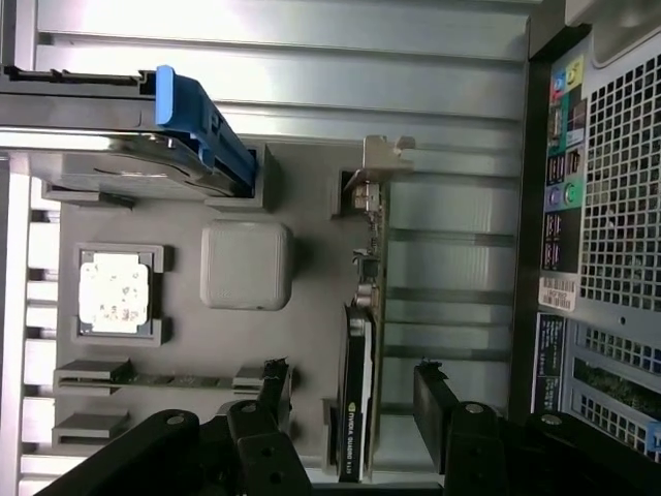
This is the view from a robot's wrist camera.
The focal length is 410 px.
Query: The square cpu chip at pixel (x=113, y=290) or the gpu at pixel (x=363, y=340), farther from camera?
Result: The square cpu chip is deeper.
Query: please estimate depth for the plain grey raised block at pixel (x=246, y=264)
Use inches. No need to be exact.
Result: Its depth is about 5 inches.
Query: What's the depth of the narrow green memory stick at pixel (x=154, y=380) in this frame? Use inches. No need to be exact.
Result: 10 inches.
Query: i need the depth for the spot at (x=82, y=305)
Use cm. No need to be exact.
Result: 25 centimeters or so.
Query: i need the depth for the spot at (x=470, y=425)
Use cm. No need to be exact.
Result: Estimated at 10 centimeters.
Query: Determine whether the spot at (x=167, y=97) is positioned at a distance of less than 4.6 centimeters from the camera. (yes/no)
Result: no
